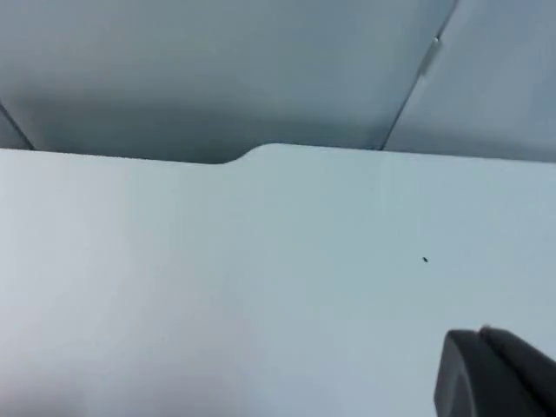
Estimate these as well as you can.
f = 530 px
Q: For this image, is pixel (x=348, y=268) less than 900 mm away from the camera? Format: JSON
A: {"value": true}
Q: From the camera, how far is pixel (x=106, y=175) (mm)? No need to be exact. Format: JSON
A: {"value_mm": 527}
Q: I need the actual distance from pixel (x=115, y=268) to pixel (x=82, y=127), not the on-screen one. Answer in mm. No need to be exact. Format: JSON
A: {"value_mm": 197}
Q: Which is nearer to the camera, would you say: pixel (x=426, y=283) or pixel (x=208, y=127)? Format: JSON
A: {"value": "pixel (x=426, y=283)"}
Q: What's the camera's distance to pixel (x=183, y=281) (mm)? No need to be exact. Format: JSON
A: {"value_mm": 487}
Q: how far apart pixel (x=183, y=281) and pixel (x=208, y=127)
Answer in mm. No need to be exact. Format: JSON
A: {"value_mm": 186}
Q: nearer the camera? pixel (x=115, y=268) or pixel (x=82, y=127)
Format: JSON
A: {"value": "pixel (x=115, y=268)"}
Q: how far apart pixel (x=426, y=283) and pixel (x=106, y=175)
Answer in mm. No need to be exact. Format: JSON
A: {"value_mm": 327}
